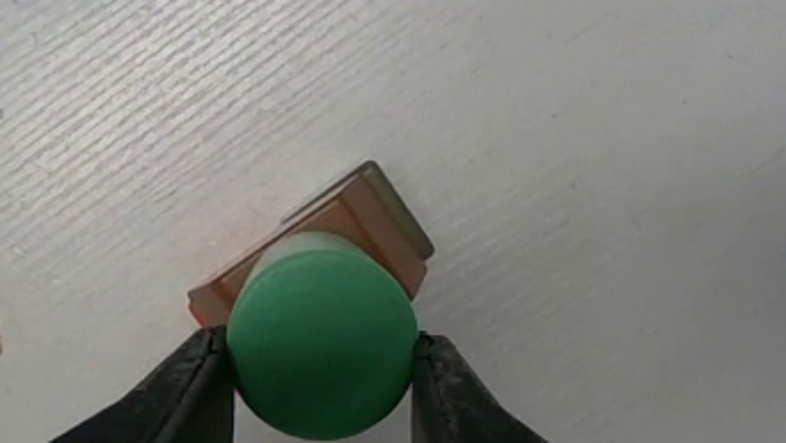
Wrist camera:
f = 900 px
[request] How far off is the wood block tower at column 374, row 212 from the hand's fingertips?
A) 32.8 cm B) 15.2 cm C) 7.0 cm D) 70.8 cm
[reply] C
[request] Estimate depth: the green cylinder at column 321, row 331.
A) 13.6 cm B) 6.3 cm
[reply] A
